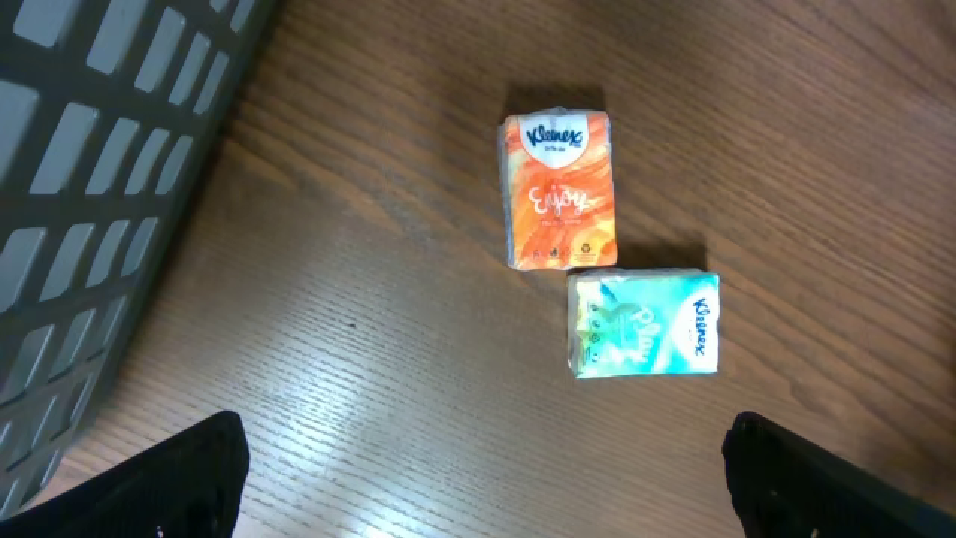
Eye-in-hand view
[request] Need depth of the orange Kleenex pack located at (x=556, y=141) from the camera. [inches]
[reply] 9.0 inches
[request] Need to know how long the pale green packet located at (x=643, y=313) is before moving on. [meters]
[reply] 0.073 meters
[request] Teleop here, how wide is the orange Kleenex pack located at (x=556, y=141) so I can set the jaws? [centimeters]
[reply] 5.3 centimeters
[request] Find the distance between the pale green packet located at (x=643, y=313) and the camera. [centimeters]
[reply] 23.7 centimeters
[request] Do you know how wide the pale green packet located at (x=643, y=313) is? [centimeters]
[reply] 5.1 centimeters
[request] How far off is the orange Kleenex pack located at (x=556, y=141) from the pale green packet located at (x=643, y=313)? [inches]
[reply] 3.7 inches
